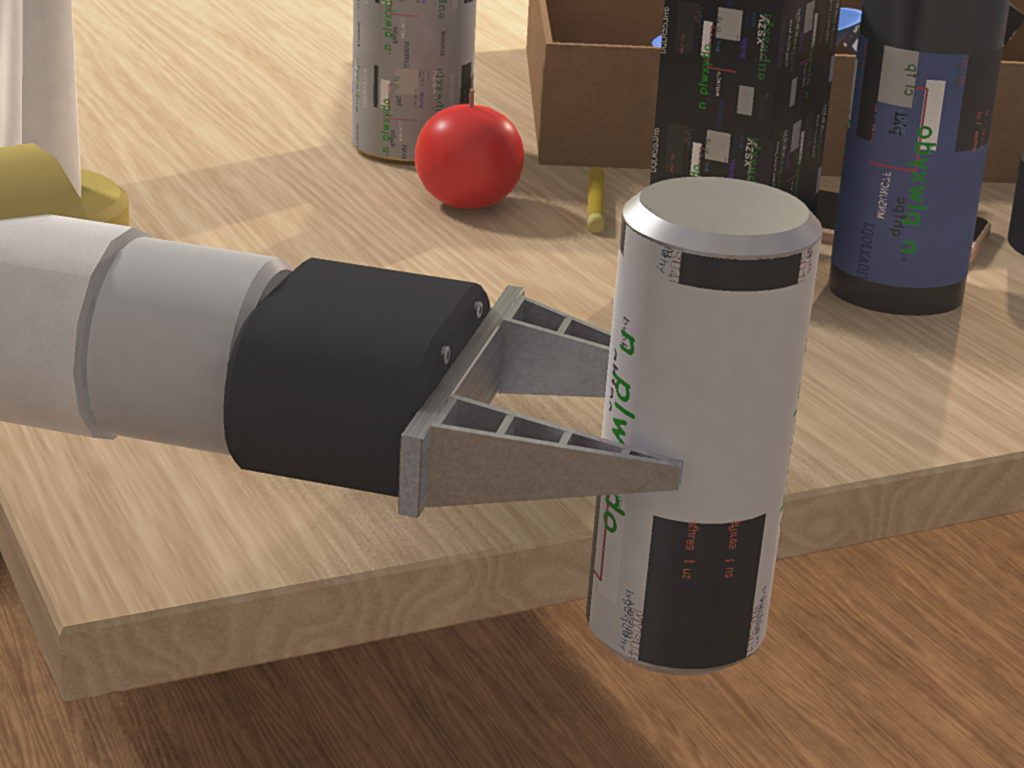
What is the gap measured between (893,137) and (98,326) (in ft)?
1.601

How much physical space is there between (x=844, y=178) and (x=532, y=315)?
1.324 feet

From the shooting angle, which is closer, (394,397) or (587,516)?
(394,397)

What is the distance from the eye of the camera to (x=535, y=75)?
1.226 m

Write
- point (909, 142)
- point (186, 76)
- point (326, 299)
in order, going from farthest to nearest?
point (186, 76) → point (909, 142) → point (326, 299)

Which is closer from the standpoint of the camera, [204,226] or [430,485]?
[430,485]

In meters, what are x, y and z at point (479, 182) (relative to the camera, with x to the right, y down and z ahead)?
(-0.018, -0.111, 1.016)

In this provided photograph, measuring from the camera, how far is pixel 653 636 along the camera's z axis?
517 millimetres

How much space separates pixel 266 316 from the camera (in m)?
0.511

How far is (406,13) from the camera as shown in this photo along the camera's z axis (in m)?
1.074

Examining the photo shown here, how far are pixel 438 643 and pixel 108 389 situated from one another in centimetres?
142.8

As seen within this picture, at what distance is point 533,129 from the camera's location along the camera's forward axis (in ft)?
3.938

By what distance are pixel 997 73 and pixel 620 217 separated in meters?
0.237

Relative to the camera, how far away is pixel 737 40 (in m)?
0.885

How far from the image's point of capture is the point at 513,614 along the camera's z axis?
1.988m

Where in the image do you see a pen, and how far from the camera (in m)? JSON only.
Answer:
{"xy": [596, 201], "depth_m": 1.037}

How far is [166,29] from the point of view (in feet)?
4.610

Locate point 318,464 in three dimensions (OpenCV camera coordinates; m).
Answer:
(-0.053, 0.022, 0.506)
